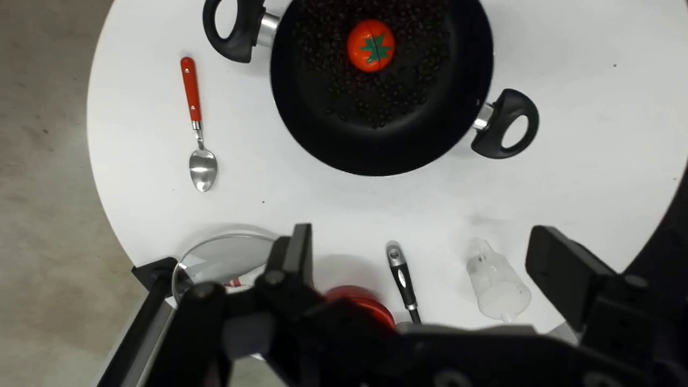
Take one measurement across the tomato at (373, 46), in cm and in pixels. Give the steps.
Physical span ~ 5.7 cm
Edges: (346, 46), (395, 46)
Span in pixels = 395 - 346 = 49 px
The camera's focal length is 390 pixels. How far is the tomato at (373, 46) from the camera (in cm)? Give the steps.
Depth = focal length * physical span / span in pixels = 390 * 5.7 / 49 = 45.4 cm
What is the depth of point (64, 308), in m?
1.730
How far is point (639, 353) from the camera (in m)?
0.082
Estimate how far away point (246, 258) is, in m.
0.668
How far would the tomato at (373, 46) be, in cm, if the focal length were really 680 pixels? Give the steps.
Depth = focal length * physical span / span in pixels = 680 * 5.7 / 49 = 79.1 cm
